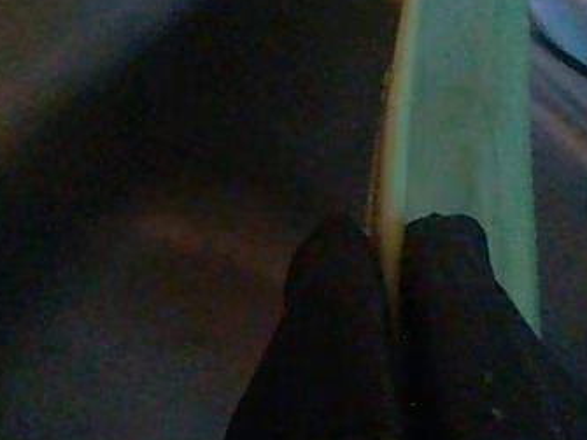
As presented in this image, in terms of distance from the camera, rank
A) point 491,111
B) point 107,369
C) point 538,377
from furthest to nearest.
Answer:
point 107,369
point 491,111
point 538,377

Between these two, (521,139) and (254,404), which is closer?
(254,404)

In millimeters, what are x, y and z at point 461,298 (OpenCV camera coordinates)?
(18, 9, 76)

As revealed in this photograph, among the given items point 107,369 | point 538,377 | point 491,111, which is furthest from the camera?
point 107,369

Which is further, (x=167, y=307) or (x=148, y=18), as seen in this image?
(x=167, y=307)

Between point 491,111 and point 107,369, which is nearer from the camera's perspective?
point 491,111

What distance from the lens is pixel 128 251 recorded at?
31.9 cm

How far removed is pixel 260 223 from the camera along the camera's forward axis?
364 millimetres

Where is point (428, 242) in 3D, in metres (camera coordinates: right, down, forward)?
(0.017, 0.003, 0.087)

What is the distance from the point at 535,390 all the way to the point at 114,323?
27.0cm

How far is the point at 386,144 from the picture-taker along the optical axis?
94 millimetres

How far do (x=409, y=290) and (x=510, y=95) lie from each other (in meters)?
0.130

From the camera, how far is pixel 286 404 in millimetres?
66

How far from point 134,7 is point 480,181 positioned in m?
0.102

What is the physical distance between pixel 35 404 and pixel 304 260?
0.223 metres

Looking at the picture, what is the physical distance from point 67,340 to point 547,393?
25.5cm

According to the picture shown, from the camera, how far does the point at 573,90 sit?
1.150 ft

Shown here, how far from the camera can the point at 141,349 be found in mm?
321

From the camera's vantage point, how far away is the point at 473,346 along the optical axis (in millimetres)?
69

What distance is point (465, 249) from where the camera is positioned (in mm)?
86

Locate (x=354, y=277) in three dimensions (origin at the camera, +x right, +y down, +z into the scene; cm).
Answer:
(0.7, 0.7, 8.1)

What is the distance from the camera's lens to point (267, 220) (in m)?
0.364

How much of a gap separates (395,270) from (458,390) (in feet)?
0.082
